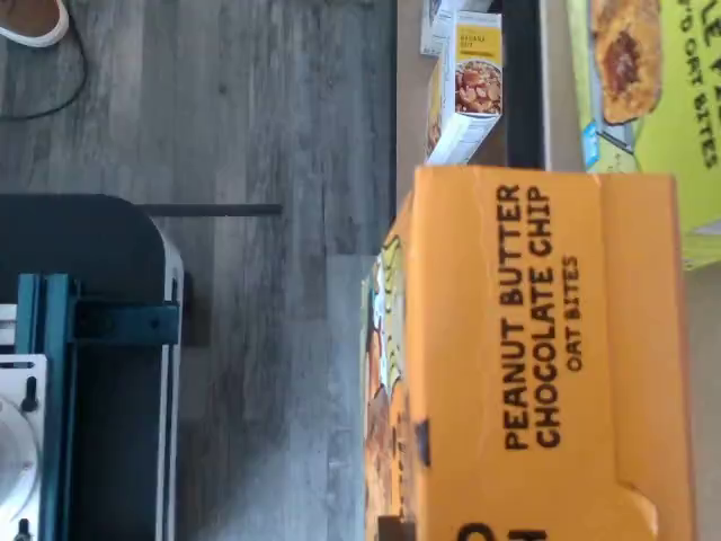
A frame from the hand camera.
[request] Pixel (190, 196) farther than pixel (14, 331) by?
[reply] 39.7 cm
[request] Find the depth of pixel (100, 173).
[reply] 105.3 cm
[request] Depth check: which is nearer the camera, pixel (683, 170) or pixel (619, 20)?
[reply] pixel (683, 170)
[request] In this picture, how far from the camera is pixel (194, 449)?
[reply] 98.7 cm
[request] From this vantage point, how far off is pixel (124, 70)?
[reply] 108.6 cm
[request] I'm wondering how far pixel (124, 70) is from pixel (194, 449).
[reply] 60.1 cm
